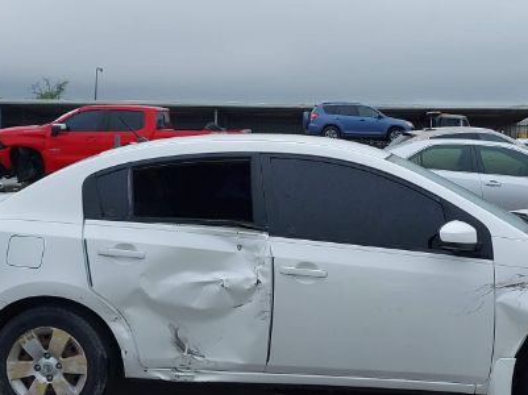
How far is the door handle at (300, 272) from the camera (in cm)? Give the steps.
Endpoints: (279, 270), (327, 274)
Actual size ~ 26.8 cm
Size in the image = sqrt((327 - 279)**2 + (274 - 270)**2) = 48 px
Focal length ~ 780 px
Depth = focal length * actual size / size in the image = 780 * 26.8 / 48 = 435.5 cm
